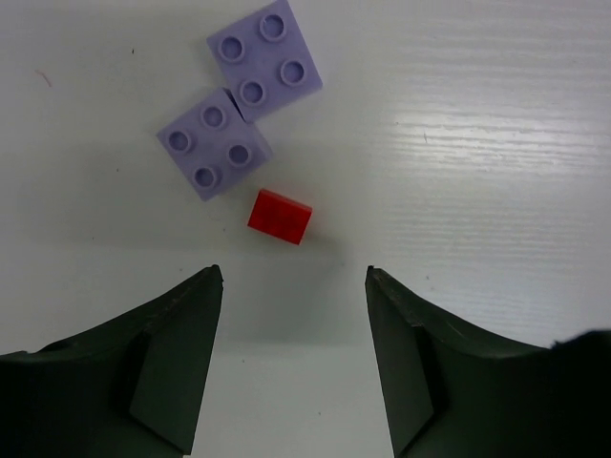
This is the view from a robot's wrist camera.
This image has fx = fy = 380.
Query: How much lateral travel brings the tool tip in line with the small red brick?
Result: 6 mm left.
Query: How far off is the small red brick from whoever took this picture?
(A) 326 mm
(B) 159 mm
(C) 78 mm
(D) 38 mm
Result: B
